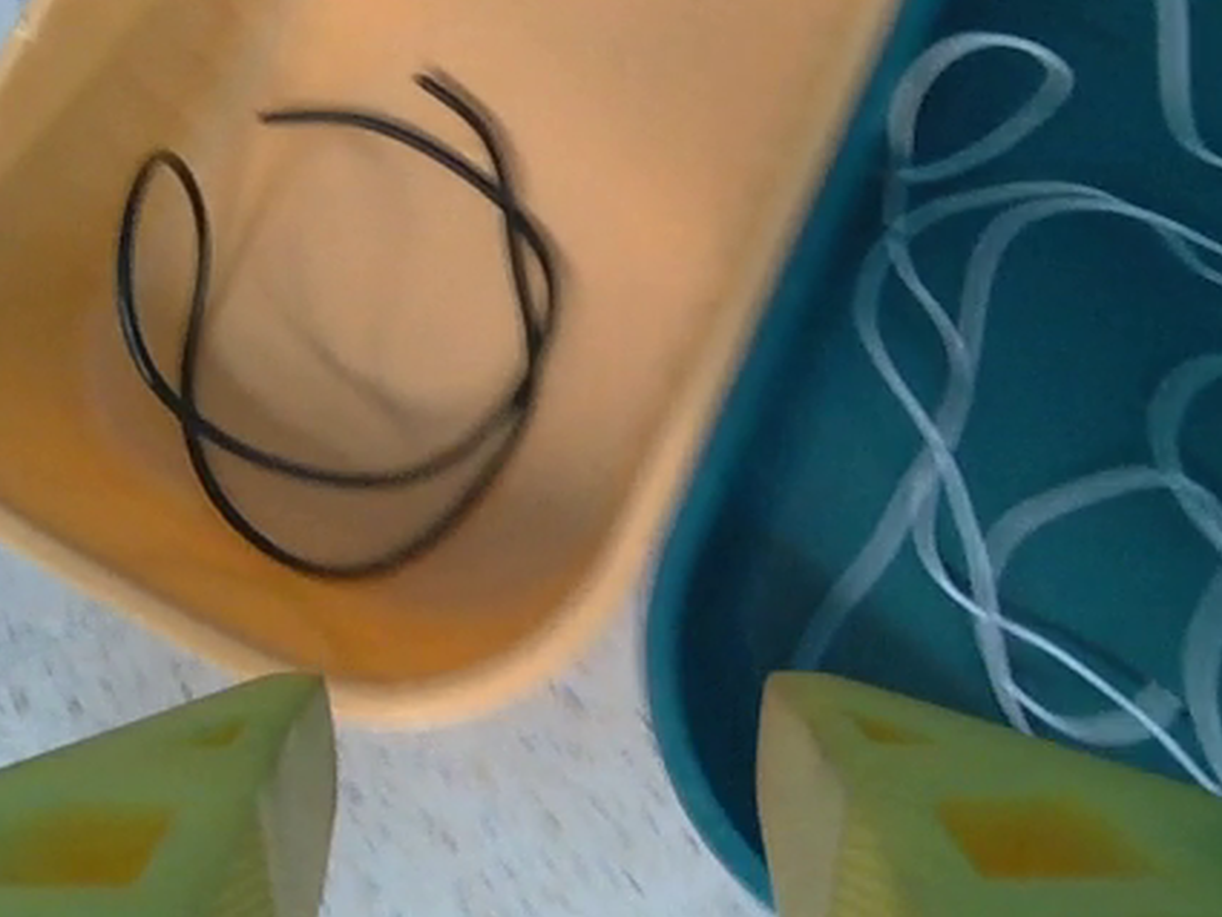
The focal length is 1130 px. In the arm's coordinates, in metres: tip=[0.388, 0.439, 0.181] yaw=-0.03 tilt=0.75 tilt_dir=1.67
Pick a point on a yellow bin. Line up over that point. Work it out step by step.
Yellow bin: at (10, 386)
Where the gripper would land: (628, 673)
Error right in the picture ≈ -0.132 m
Error up in the picture ≈ 0.061 m
Picture right, in the arm's axes = (cos(yaw), sin(yaw)) = (cos(-0.03), sin(-0.03)) = (1.000, -0.030)
Picture up, in the arm's axes = (-sin(yaw), cos(yaw)) = (0.030, 1.000)
Move = error right · picture right + error up · picture up = -0.132 · (1.000, -0.030) + 0.061 · (0.030, 1.000) = (-0.130, 0.065) m
New position = tip + move = (0.388, 0.439) + (-0.130, 0.065) = (0.258, 0.504) m
Length of the move = √((-0.130)² + 0.065²) = 0.145 m
Lined up before moving (within 0.02 m)? 0.145 ≥ 0.02, so no
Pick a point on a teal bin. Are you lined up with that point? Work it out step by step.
Teal bin: at (743, 564)
Where the gripper would land: (628, 673)
Error right in the picture ≈ 0.025 m
Error up in the picture ≈ 0.023 m
Picture right, in the arm's axes = (cos(yaw), sin(yaw)) = (cos(-0.03), sin(-0.03)) = (1.000, -0.030)
Picture up, in the arm's axes = (-sin(yaw), cos(yaw)) = (0.030, 1.000)
Move = error right · picture right + error up · picture up = 0.025 · (1.000, -0.030) + 0.023 · (0.030, 1.000) = (0.026, 0.022) m
New position = tip + move = (0.388, 0.439) + (0.026, 0.022) = (0.414, 0.461) m
Length of the move = √(0.026² + 0.022²) = 0.034 m
Lined up (within 0.02 m)? 0.034 ≥ 0.02, so no
